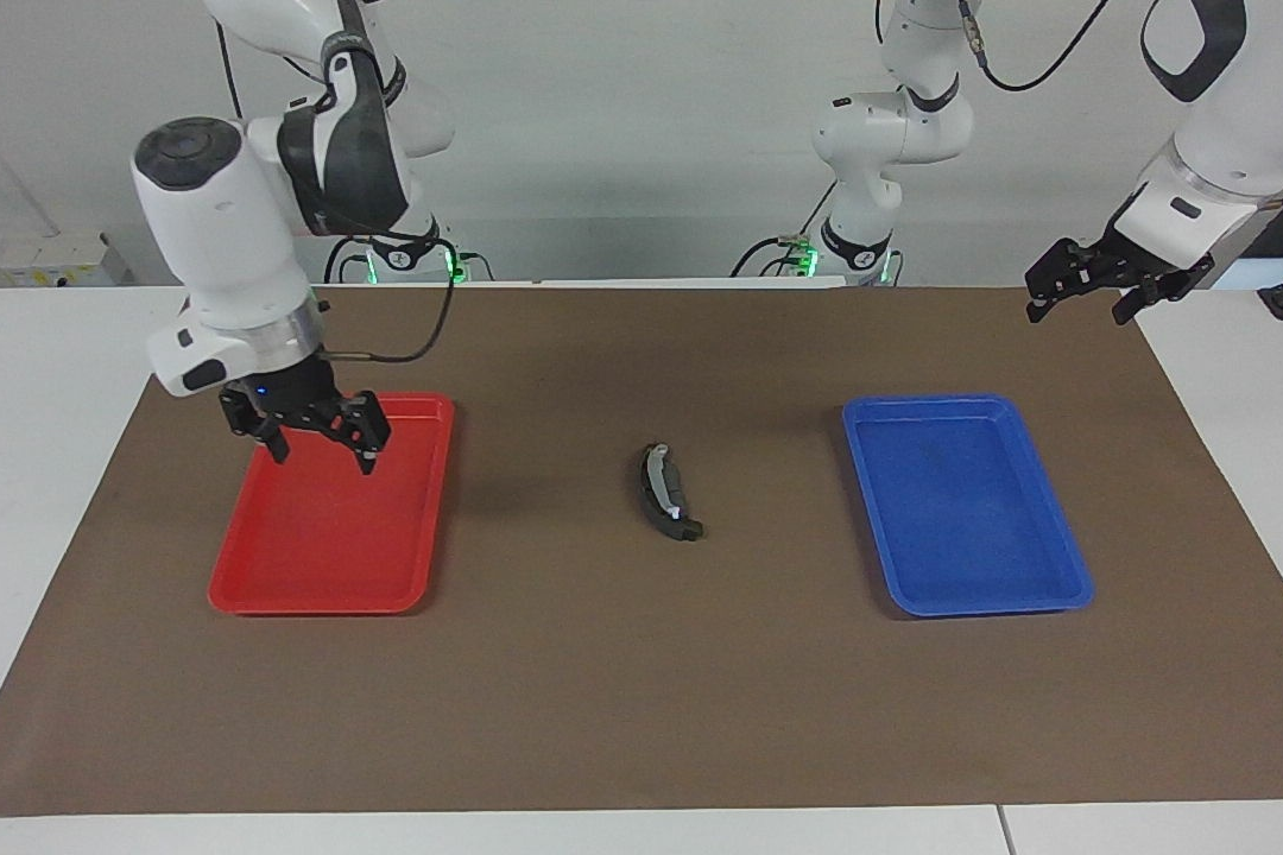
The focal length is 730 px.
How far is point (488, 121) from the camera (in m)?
1.66
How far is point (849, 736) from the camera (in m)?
0.83
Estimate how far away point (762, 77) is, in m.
1.60
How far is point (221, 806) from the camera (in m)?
0.78
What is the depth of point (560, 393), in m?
1.11
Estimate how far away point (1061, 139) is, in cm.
175.8
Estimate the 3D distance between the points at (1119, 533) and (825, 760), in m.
0.54
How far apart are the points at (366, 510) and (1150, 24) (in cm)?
97.3
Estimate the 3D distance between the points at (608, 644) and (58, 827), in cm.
60.3
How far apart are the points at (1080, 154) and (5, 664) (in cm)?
227.2
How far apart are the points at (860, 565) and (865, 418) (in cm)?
23.5
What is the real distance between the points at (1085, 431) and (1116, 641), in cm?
33.0
